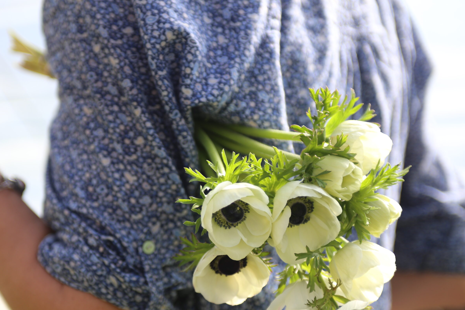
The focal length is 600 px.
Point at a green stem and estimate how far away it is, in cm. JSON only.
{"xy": [249, 143], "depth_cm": 49.1}
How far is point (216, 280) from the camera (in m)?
0.45
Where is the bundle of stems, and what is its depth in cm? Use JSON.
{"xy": [237, 142], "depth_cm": 51.2}
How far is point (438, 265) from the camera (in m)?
0.83
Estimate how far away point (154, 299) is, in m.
0.53
